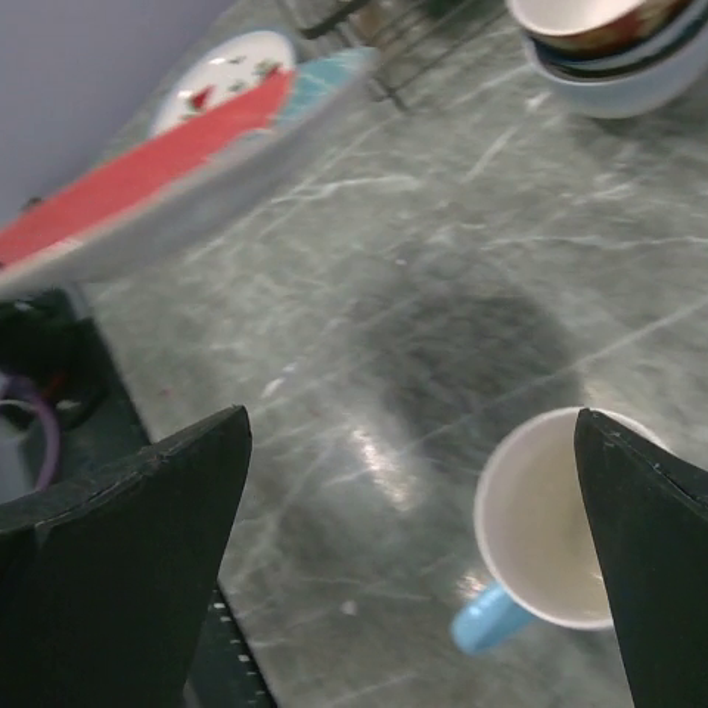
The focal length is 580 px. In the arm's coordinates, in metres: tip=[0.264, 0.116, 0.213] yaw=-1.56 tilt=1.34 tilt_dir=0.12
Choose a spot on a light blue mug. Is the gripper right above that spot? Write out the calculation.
Light blue mug: at (531, 524)
Going straight down, the gripper lands at: (559, 516)
Error right in the picture ≈ -0.009 m
Error up in the picture ≈ -0.005 m
Picture right, in the arm's axes = (cos(yaw), sin(yaw)) = (cos(-1.56), sin(-1.56)) = (0.011, -1.000)
Picture up, in the arm's axes = (-sin(yaw), cos(yaw)) = (1.000, 0.011)
Move = error right × picture right + error up × picture up = -0.009 × (0.011, -1.000) + (-0.005) × (1.000, 0.011) = (-0.005, 0.009) m
Goal = tip + move = (0.264, 0.116) + (-0.005, 0.009) = (0.259, 0.125) m
Distance to move = √((-0.005)² + 0.009²) = 0.010 m
Lined up (within 0.02 m)? 0.010 < 0.02, so yes
